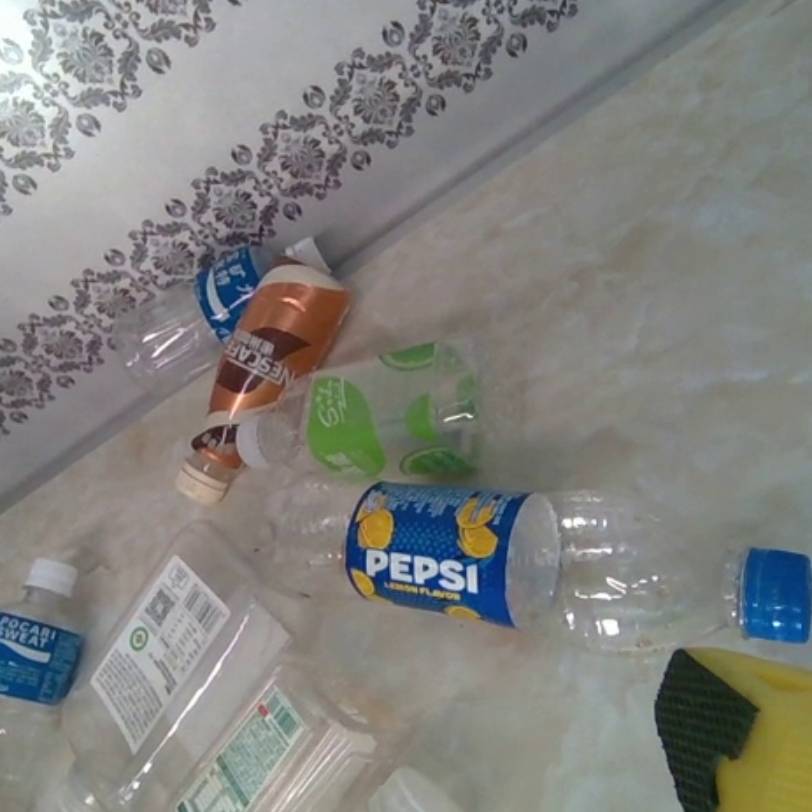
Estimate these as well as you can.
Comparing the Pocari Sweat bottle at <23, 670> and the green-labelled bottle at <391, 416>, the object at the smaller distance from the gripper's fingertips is the green-labelled bottle.
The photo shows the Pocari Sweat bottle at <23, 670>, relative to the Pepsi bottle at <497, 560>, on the left.
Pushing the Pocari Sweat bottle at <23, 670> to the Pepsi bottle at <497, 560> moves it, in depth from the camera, closer
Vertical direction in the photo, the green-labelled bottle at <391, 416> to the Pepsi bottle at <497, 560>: down.
